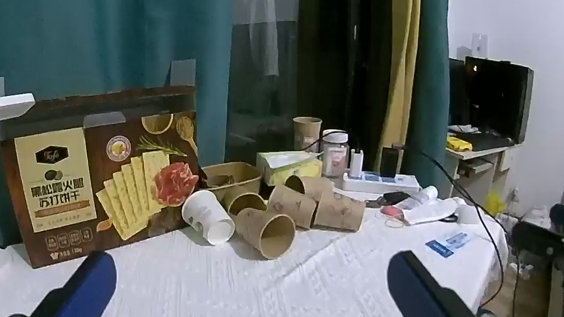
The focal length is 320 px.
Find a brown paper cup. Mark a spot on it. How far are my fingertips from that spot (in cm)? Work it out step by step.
Where the fingertips would meet: at (250, 242), depth ≈ 13.1 cm
Brown paper cup: at (270, 231), depth ≈ 52.8 cm
Ahead = object depth − fingertip depth = 52.8 − 13.1 = 39.7 cm
Right of the fingertips ≈ 3.3 cm
Down from the fingertips ≈ 8.6 cm
Straight-line distance = √(ahead² + right² + down²) = √(39.7² + 3.3² + 8.6²) = 40.8 cm
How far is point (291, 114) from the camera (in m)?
1.485
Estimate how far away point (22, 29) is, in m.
0.410
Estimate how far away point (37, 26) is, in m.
0.427
